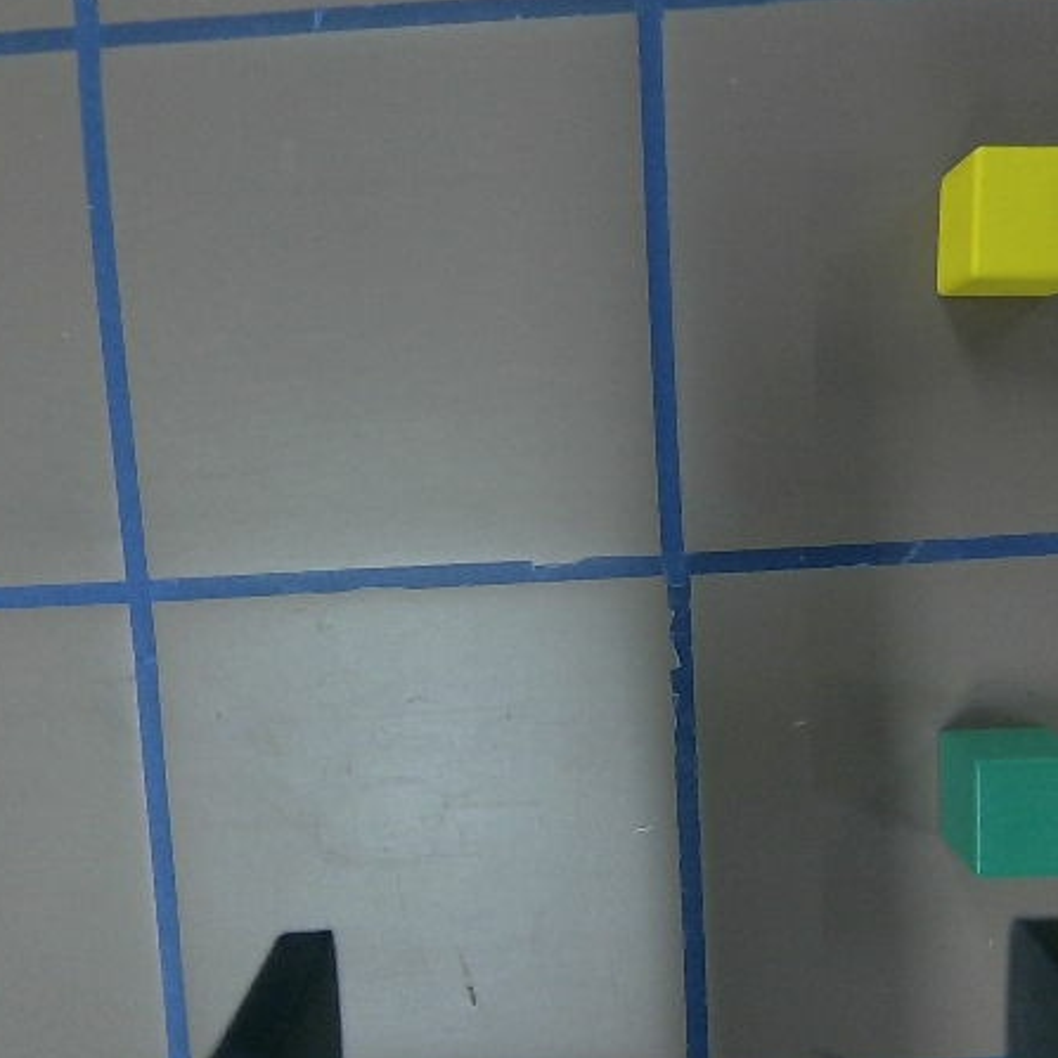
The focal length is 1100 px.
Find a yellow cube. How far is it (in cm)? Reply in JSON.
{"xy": [1023, 207], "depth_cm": 41.8}
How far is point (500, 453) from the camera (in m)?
0.479
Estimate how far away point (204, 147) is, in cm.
46.9
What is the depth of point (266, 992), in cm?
12.7
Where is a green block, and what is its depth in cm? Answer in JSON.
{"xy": [1016, 786], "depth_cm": 43.7}
